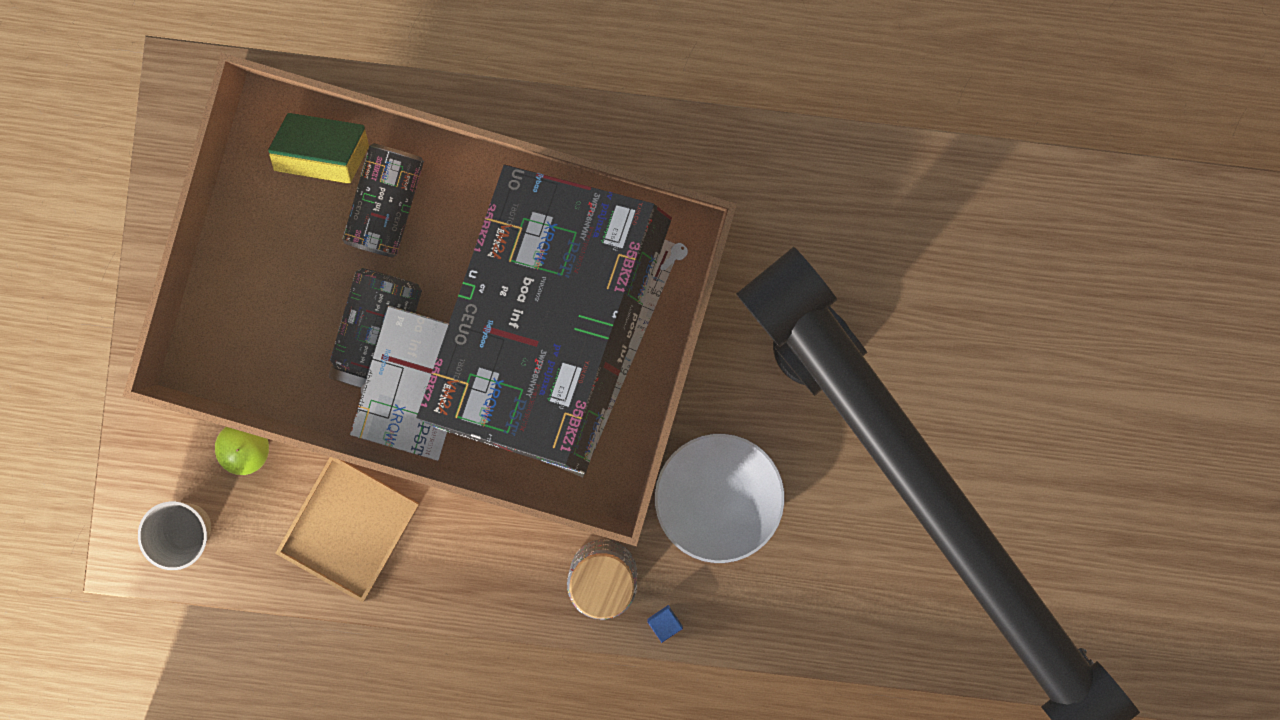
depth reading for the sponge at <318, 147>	10 ft
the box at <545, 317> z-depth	10 ft
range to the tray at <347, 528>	10 ft
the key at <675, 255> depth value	10 ft
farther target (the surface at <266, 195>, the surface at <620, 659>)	The surface at <620, 659>
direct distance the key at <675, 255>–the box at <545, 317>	1 ft
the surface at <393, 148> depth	10 ft
